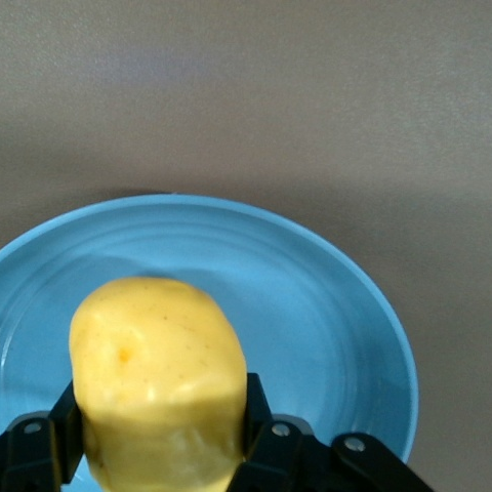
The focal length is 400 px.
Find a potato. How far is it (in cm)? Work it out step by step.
Location: (157, 379)
Edges: (73, 384), (245, 384)
Apparent size = 245 - 73 = 172 px
Actual size ≈ 5.6 cm
Distance from the camera = focal length × actual size / apparent size = 400 × 5.6 / 172 = 13.0 cm
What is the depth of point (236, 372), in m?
0.129
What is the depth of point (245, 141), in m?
0.149
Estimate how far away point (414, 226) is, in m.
0.161
